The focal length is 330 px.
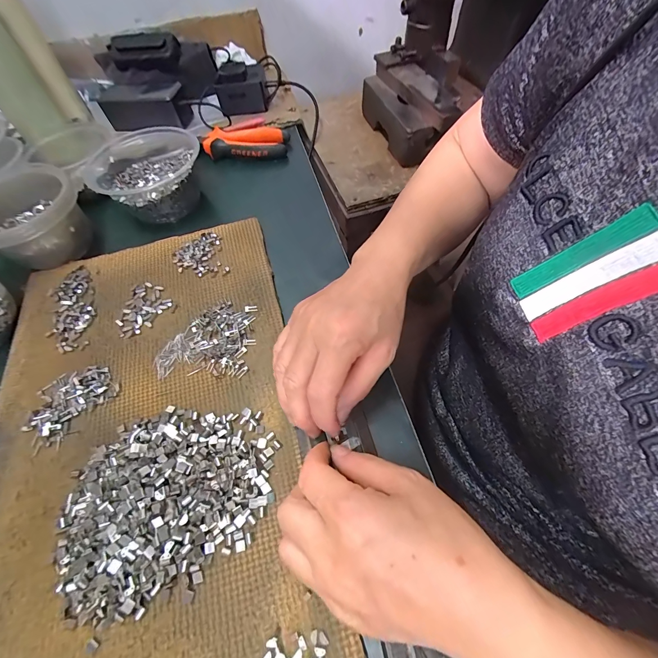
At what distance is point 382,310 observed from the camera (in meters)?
0.225

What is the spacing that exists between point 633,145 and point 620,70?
0.043 metres

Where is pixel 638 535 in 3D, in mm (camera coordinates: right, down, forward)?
(133, 89, 140)

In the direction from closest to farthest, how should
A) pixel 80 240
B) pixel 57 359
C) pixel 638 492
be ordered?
pixel 638 492
pixel 57 359
pixel 80 240

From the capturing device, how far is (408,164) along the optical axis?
471mm

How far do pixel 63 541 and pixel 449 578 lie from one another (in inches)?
9.97

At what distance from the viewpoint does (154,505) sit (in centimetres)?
22.1

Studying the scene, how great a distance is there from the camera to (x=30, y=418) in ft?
0.917

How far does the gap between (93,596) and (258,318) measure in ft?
0.747

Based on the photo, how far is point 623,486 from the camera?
5.55 inches

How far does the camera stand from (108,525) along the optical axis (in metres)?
0.218

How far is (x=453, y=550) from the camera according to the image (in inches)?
6.00

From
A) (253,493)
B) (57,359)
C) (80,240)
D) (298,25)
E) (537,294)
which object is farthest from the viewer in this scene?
(298,25)

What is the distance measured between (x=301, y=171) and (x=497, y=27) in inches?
11.67

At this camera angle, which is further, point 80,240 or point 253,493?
point 80,240

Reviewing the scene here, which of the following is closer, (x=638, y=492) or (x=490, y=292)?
(x=638, y=492)

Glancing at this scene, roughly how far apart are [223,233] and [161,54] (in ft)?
1.283

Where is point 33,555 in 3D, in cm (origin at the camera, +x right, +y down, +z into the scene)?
(-21.0, 16.1, 23.1)

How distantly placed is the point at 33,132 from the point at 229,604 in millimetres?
694

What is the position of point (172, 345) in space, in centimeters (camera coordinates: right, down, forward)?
(-14.9, 1.5, 31.0)

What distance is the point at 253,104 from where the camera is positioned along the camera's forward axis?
52.2cm

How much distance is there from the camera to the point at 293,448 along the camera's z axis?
25.2 cm
